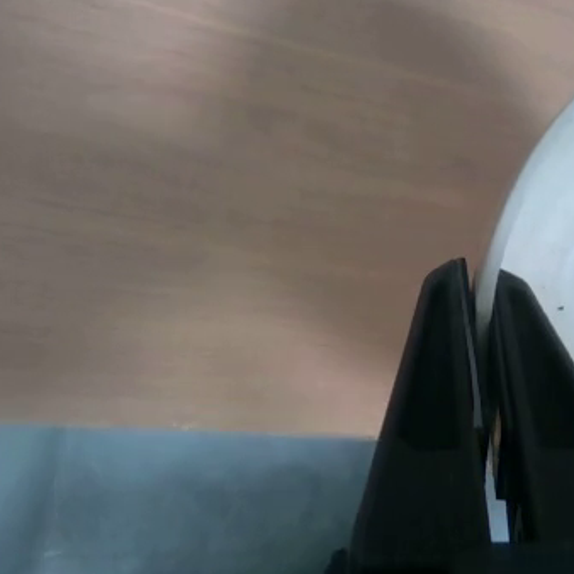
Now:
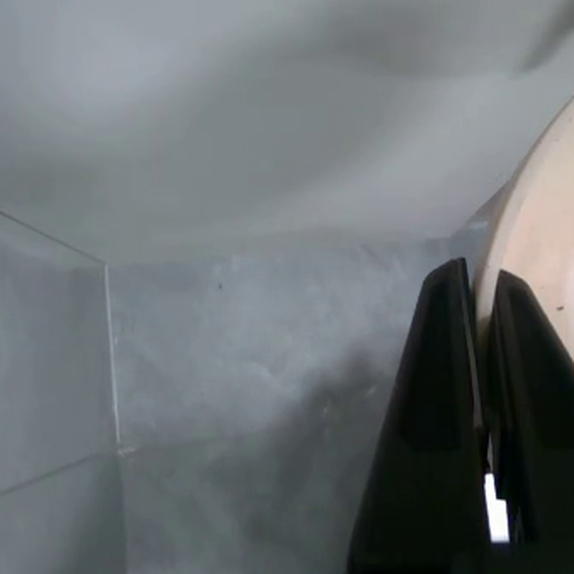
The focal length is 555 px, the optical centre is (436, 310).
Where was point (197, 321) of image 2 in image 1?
[135, 445]
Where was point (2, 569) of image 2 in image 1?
out of view
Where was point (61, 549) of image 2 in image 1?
out of view
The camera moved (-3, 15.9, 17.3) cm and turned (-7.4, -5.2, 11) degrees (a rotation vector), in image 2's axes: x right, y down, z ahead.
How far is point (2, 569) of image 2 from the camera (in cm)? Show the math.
In image 1: out of view, so can't triangulate
Depth by eye ≈ 43.4 cm
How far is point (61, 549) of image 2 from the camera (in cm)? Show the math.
In image 1: out of view, so can't triangulate
Depth by eye ≈ 53.3 cm
